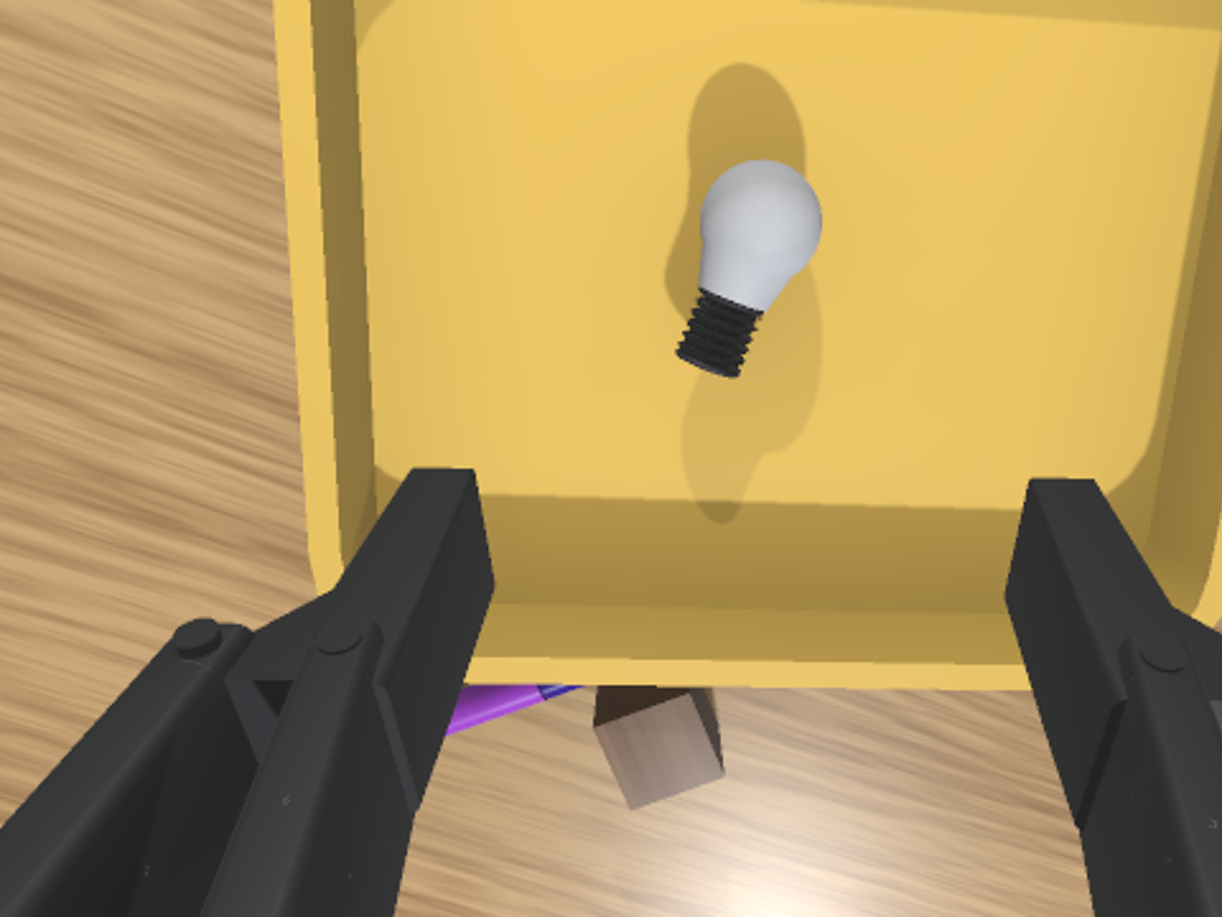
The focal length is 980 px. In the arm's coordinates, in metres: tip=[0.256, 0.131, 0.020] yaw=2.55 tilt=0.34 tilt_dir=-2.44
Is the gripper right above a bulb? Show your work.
Bulb: pixel (747, 258)
Where the gripper would land: (707, 378)
Offset right in the picture ≈ 0.008 m
Offset up in the picture ≈ 0.032 m
Picture right, in the arm's axes = (cos(yaw), sin(yaw)) = (cos(2.55), sin(2.55)) = (-0.830, 0.558)
Picture up, in the arm's axes = (-sin(yaw), cos(yaw)) = (-0.558, -0.830)
Move = offset right · picture right + offset up · picture up = 0.008 · (-0.830, 0.558) + 0.032 · (-0.558, -0.830) = (-0.024, -0.022) m
New position = tip + move = (0.256, 0.131) + (-0.024, -0.022) = (0.232, 0.109) m
Distance to move = √((-0.024)² + (-0.022)²) = 0.033 m
Lined up (within 0.02 m)? 0.033 ≥ 0.02, so no
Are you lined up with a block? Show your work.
Block: pixel (658, 739)
Where the gripper would land: (707, 378)
Offset right in the picture ≈ -0.013 m
Offset up in the picture ≈ -0.088 m
Picture right, in the arm's axes = (cos(yaw), sin(yaw)) = (cos(2.55), sin(2.55)) = (-0.830, 0.558)
Picture up, in the arm's axes = (-sin(yaw), cos(yaw)) = (-0.558, -0.830)
Move = offset right · picture right + offset up · picture up = -0.013 · (-0.830, 0.558) + (-0.088) · (-0.558, -0.830) = (0.060, 0.066) m
New position = tip + move = (0.256, 0.131) + (0.060, 0.066) = (0.316, 0.197) m
Distance to move = √(0.060² + 0.066²) = 0.089 m
Lined up (within 0.02 m)? 0.089 ≥ 0.02, so no
